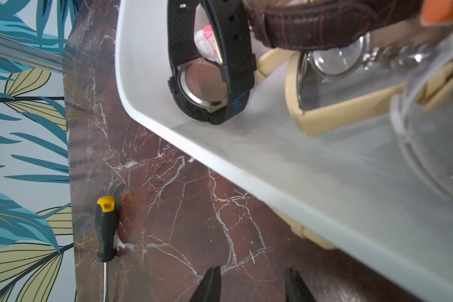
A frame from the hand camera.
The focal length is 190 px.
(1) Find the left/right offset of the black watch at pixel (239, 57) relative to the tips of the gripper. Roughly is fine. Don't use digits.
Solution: left: seven millimetres
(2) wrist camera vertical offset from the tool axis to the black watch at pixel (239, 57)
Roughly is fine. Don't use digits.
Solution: up: ninety millimetres
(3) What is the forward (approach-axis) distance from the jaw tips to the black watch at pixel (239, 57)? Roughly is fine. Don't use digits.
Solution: fifty-four millimetres
